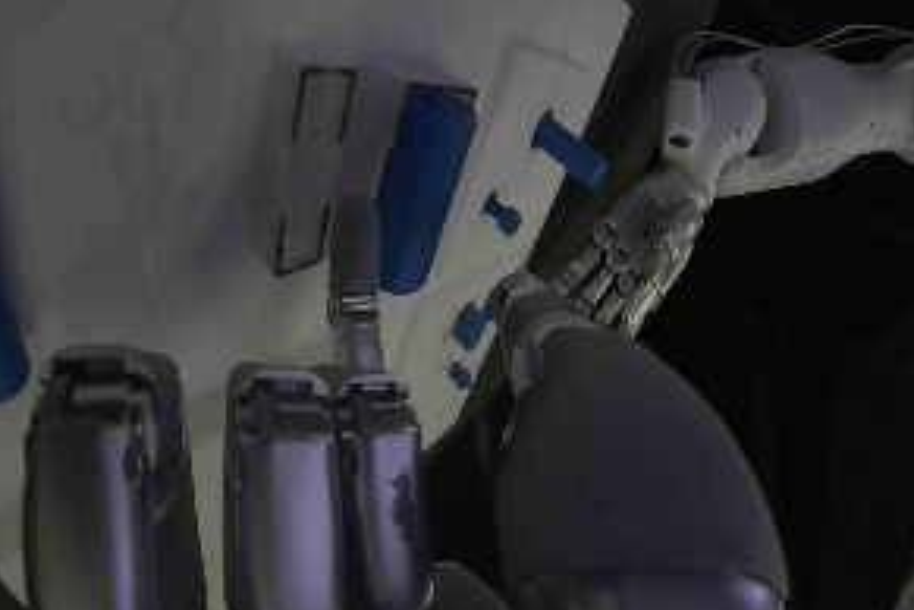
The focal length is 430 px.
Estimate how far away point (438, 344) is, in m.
0.297
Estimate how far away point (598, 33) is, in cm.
23.8
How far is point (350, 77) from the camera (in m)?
0.111
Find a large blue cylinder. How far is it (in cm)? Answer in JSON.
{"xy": [435, 127], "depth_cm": 12.8}
